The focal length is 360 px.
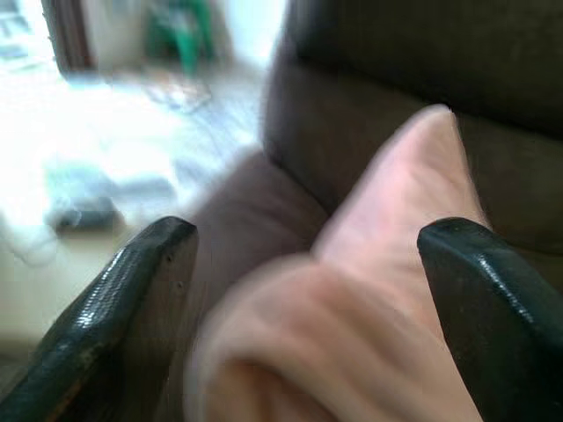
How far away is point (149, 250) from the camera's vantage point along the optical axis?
0.246 ft

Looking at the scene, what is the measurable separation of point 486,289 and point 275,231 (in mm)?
448

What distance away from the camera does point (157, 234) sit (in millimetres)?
83

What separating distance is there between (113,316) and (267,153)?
0.619m

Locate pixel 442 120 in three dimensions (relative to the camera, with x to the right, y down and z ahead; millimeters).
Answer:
(167, -88, 373)

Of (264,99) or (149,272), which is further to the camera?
(264,99)

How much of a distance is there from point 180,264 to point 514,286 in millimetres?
70

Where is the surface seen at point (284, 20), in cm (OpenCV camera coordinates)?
(0.2, -32.6, 63.3)

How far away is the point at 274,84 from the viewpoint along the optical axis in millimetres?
634

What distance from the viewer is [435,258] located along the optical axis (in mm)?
91

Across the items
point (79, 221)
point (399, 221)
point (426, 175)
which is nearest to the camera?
point (399, 221)

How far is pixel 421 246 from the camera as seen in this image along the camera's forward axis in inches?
3.91

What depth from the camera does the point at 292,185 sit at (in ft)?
2.021

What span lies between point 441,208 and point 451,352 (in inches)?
8.61

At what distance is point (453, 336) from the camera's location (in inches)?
3.30

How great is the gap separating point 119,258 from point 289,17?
2.062 ft

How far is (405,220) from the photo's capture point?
26.5cm

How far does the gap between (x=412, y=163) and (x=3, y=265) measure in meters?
0.849

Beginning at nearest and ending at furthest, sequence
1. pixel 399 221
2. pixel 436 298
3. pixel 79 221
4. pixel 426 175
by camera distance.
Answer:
pixel 436 298 < pixel 399 221 < pixel 426 175 < pixel 79 221

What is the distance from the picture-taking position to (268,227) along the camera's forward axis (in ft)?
1.692

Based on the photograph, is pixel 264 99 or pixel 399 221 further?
pixel 264 99

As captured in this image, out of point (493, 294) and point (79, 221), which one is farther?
point (79, 221)

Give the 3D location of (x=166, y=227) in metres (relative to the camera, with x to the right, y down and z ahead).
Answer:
(-0.029, 0.006, 0.088)
